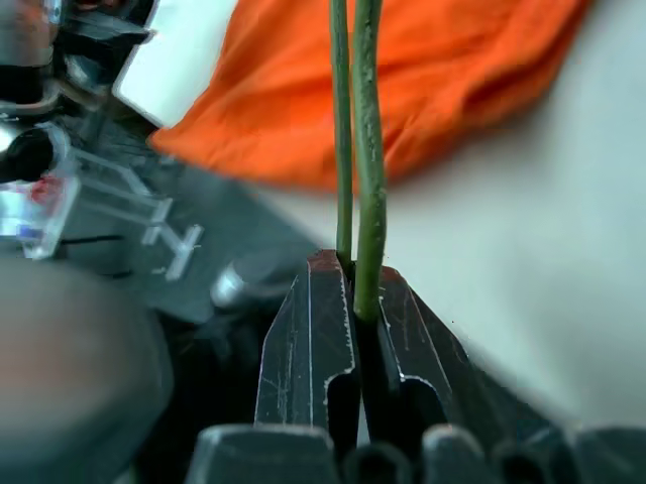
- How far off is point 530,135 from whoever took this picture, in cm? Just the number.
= 16
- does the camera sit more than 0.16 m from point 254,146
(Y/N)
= Y
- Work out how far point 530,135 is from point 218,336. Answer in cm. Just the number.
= 33
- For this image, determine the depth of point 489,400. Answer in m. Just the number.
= 0.06
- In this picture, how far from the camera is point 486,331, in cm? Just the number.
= 15
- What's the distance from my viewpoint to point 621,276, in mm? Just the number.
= 130
